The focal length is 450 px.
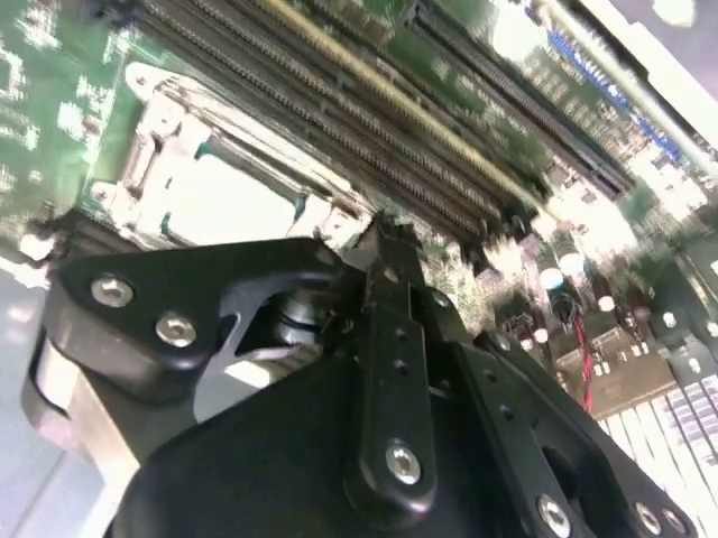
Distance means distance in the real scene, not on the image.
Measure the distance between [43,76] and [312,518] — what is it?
0.167 m

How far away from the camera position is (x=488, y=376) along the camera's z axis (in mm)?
90

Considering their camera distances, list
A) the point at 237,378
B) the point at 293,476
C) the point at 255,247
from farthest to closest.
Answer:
the point at 237,378 > the point at 255,247 > the point at 293,476

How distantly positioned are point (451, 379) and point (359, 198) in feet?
0.290

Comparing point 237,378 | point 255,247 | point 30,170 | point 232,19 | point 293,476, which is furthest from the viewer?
point 237,378

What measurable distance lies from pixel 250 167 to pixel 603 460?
0.132 meters

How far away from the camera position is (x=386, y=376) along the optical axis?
7.7 cm

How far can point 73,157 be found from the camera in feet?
0.552

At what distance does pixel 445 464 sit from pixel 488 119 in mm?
108

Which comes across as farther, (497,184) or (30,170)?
(30,170)

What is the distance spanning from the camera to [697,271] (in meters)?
0.155

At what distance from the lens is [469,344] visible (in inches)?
4.24

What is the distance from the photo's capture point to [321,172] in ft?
0.521

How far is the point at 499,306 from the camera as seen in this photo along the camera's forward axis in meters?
0.194

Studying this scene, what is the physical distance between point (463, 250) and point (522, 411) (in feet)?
0.291

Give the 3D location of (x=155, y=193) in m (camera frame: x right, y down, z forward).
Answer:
(-0.076, -0.028, 0.167)

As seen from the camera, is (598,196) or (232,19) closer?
(232,19)

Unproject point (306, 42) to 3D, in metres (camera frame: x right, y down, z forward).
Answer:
(-0.015, -0.066, 0.130)

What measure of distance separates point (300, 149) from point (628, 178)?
0.351ft

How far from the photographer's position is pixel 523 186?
152mm

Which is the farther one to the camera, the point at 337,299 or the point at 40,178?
the point at 40,178

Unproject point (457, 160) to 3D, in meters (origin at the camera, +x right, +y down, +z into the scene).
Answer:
(0.034, -0.036, 0.149)

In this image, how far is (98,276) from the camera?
0.235ft
